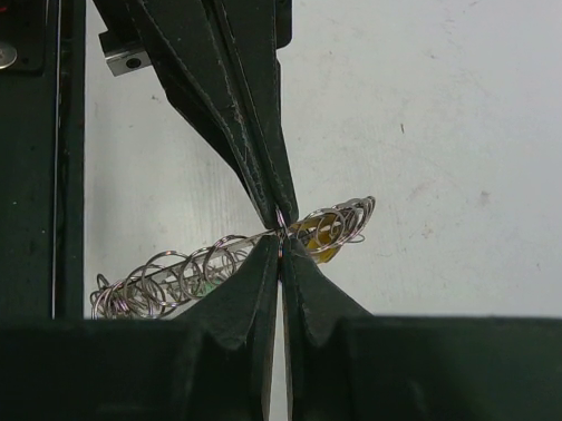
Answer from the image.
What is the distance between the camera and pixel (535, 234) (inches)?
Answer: Its depth is about 20.7in.
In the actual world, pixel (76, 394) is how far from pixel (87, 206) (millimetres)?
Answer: My estimate is 400mm.
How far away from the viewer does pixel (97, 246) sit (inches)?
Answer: Looks like 15.3in.
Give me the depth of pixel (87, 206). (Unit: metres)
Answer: I'd say 0.397m.
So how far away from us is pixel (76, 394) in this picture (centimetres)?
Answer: The camera is 3.1cm from pixel (76, 394).
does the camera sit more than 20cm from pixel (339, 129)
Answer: yes
